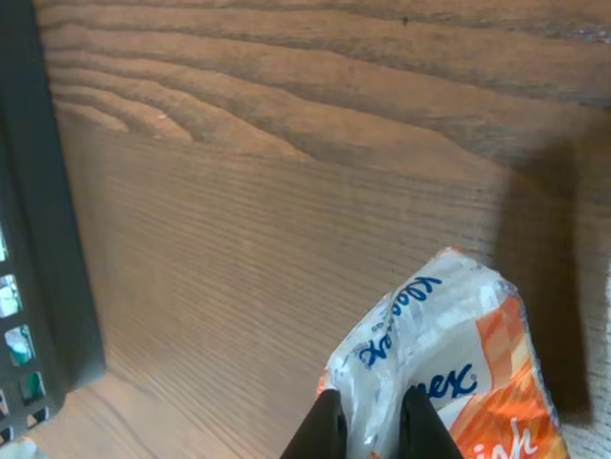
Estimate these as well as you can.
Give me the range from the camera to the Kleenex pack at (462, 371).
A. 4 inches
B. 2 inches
A
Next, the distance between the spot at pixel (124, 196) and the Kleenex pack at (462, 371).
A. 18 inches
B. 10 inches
B
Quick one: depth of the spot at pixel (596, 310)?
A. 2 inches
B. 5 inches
B
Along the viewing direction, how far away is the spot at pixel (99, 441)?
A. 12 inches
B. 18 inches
B
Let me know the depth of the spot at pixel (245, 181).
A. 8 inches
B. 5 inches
A
